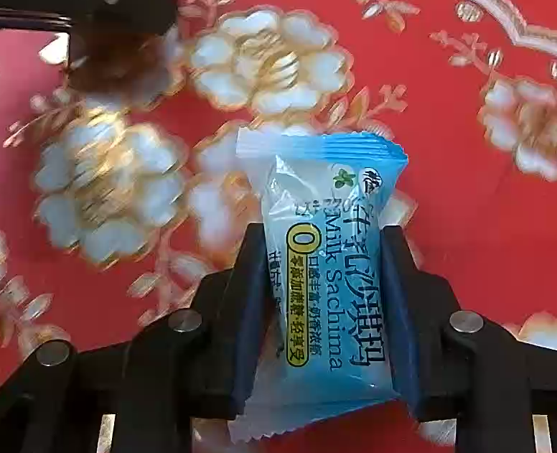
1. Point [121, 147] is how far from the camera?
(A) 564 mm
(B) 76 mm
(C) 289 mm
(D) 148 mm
(D) 148 mm
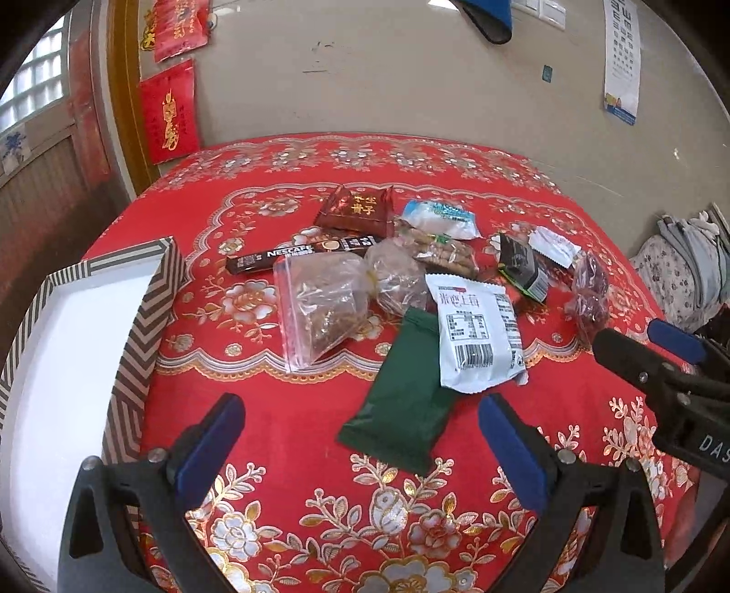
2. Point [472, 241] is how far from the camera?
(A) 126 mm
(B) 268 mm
(B) 268 mm
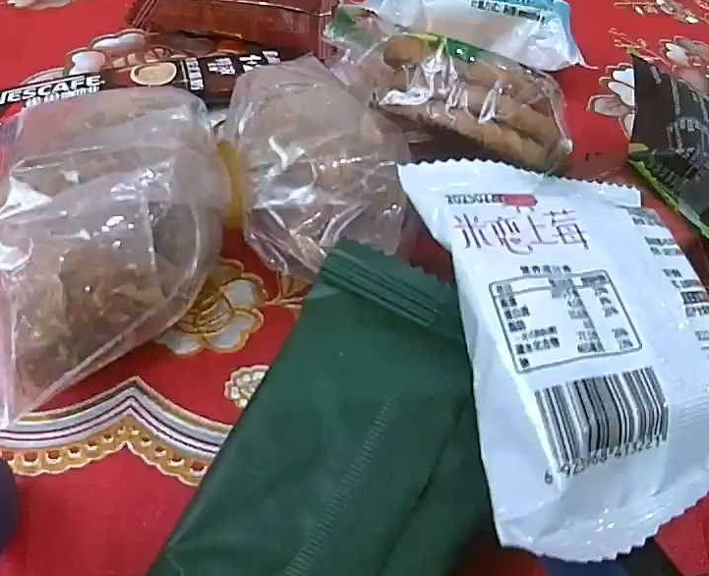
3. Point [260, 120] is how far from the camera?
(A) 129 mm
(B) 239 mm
(A) 129 mm
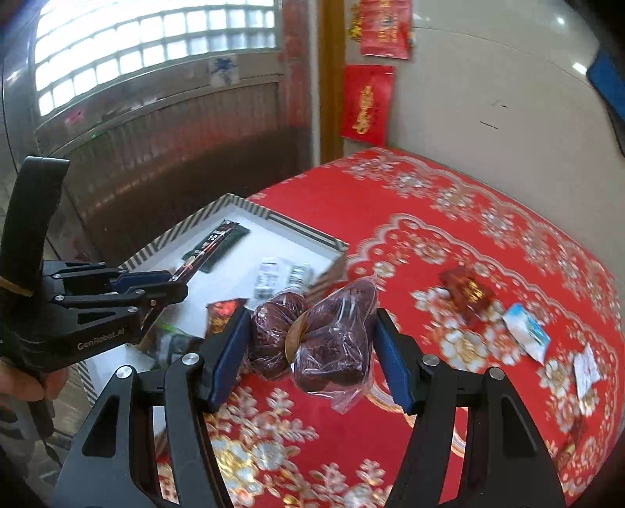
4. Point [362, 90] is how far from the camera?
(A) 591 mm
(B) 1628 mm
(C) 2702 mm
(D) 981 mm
(A) 591 mm
